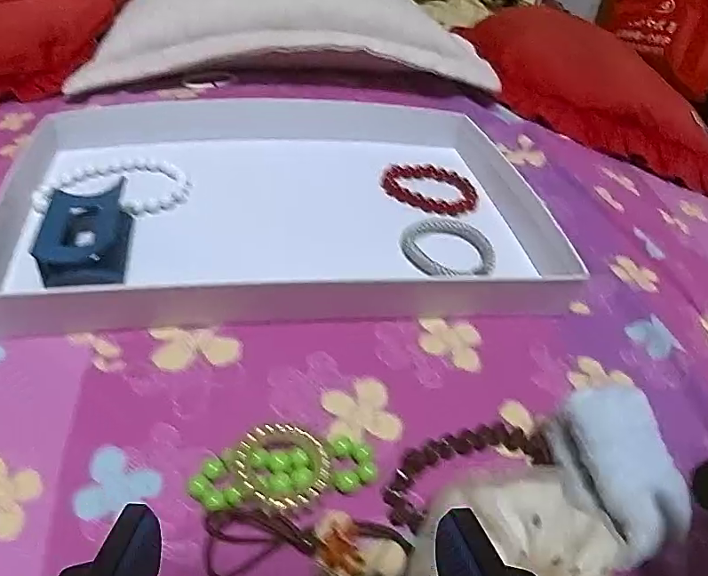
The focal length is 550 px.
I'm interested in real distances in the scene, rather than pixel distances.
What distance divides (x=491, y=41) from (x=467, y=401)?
0.535m

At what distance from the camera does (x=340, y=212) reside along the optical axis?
0.354 metres

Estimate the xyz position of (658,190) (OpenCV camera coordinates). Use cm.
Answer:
(31.9, -11.4, 50.9)

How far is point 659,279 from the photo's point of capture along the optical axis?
37.7 cm

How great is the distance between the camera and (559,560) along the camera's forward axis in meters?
0.175

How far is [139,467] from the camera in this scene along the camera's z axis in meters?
0.202

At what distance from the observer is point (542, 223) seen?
346 mm

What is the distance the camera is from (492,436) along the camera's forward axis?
0.241 meters

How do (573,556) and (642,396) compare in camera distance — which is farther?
(642,396)

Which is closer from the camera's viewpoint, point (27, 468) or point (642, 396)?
point (27, 468)

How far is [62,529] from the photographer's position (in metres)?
0.174

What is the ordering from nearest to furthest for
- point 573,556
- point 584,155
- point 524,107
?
point 573,556 < point 584,155 < point 524,107

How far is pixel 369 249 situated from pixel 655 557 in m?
0.231

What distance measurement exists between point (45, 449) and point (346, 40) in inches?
17.41

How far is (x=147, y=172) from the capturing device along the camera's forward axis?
0.363m

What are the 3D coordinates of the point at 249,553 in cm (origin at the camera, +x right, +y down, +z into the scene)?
(-3.8, 9.8, 18.3)

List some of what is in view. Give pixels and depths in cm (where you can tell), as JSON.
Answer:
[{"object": "brown bead string", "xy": [446, 450]}, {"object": "red bead bracelet", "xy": [430, 188]}, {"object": "white bead bracelet", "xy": [143, 180]}, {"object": "grey pillow", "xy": [274, 24], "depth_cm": 47.9}, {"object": "green bead bracelet", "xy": [282, 470]}, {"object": "blue clip", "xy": [80, 239]}]

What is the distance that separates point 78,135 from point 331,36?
9.91 inches
